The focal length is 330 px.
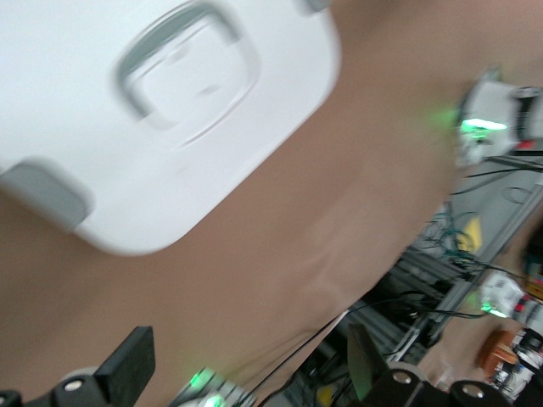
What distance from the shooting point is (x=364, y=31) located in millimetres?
571

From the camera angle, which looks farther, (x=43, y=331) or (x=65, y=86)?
(x=43, y=331)

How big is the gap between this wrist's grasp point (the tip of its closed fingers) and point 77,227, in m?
0.205

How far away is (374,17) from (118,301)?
0.634 meters

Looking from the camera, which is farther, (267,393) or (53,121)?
(267,393)

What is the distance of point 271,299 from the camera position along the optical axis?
2.215 feet

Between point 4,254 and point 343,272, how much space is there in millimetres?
630

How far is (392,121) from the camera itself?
69.1 cm

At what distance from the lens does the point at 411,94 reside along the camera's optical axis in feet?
2.282

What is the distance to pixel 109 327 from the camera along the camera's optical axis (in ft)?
1.639

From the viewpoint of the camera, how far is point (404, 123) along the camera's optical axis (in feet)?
2.344

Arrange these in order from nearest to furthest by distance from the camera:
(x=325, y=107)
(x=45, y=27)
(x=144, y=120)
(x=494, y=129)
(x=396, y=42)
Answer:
(x=45, y=27) < (x=144, y=120) < (x=325, y=107) < (x=396, y=42) < (x=494, y=129)

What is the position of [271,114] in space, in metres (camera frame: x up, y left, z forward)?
(0.099, 0.002, 0.348)

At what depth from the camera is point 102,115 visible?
26.4cm

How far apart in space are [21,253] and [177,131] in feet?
0.904

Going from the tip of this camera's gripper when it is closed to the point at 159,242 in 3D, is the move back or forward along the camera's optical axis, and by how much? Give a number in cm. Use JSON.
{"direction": "forward", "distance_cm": 16.6}

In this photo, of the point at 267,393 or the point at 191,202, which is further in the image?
the point at 267,393

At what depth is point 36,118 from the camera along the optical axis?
0.242m

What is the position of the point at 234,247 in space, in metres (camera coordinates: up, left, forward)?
(-0.070, 0.069, 0.577)

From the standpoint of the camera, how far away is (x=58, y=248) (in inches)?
16.66

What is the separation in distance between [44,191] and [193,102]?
5.63 inches

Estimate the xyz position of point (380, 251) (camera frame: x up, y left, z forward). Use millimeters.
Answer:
(-113, -270, 835)

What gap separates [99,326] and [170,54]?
41.3 centimetres

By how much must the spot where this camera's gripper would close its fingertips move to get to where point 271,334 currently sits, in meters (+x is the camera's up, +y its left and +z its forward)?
(-0.215, -0.005, 0.550)

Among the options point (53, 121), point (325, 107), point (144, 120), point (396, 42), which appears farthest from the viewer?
point (396, 42)

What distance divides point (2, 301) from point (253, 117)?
38.9cm

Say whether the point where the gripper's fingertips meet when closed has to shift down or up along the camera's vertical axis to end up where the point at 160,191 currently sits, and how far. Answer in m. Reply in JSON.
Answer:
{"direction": "up", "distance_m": 0.077}
